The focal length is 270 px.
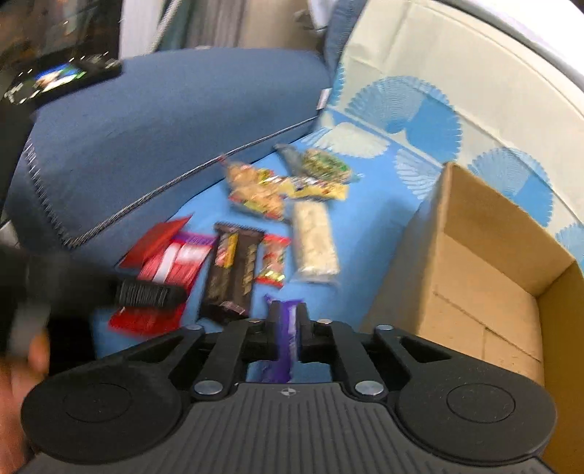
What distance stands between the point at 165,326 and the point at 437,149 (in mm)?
603

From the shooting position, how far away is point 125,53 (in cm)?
68.9

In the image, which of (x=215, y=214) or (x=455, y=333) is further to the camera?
(x=215, y=214)

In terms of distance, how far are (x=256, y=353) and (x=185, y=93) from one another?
0.287m

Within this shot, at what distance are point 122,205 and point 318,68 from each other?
0.493m

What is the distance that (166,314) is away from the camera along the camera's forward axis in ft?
0.682

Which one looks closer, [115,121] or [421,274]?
[421,274]

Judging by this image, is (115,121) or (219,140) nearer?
(115,121)

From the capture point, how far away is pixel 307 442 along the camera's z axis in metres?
0.040

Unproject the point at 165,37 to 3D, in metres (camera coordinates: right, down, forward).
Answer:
(-0.352, -0.585, 0.544)

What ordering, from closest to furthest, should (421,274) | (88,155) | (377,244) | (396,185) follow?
(421,274) < (88,155) < (377,244) < (396,185)

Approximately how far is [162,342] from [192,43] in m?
0.869

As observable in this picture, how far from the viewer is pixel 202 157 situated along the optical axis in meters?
0.326

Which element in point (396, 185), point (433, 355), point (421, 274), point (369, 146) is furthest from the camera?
point (369, 146)

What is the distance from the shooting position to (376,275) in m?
0.319

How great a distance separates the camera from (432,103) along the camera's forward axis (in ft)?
1.573

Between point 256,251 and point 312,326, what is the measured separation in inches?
7.09

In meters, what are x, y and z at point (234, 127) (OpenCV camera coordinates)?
(-0.076, -0.163, 0.349)

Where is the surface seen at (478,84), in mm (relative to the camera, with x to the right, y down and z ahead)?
(411, -349, 410)

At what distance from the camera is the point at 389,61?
481mm

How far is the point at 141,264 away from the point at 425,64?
2.106 ft

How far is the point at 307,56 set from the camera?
513 millimetres

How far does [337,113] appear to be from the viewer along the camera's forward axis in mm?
589
